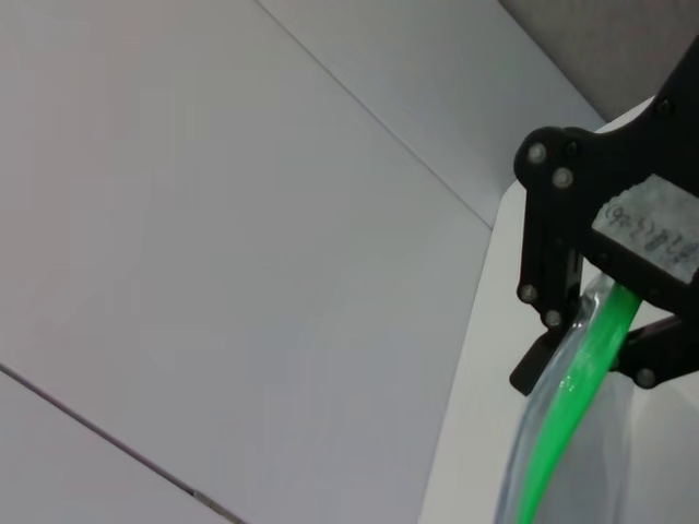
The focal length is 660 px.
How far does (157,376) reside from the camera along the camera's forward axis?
34.1 cm

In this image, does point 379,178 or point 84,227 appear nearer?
point 84,227

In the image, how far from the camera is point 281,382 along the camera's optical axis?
0.38 metres

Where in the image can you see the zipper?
(557, 427)

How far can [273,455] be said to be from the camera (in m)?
0.37

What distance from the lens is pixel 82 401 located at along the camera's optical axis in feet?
1.04

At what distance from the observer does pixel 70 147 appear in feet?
1.14

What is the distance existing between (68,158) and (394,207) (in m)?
0.22

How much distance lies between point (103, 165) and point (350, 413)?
201mm

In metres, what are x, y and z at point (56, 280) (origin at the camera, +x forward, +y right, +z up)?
(0.324, -0.138, -0.007)

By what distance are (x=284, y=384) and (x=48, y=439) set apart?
12.9 centimetres

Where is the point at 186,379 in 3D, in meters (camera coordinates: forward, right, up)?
(0.350, -0.082, -0.060)

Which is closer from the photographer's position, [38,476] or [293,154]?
[38,476]

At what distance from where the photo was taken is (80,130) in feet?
1.15

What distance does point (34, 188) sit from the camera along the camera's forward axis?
1.080 ft

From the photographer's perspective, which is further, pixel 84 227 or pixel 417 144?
pixel 417 144

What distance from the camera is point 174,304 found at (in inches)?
14.02

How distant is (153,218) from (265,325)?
0.09m
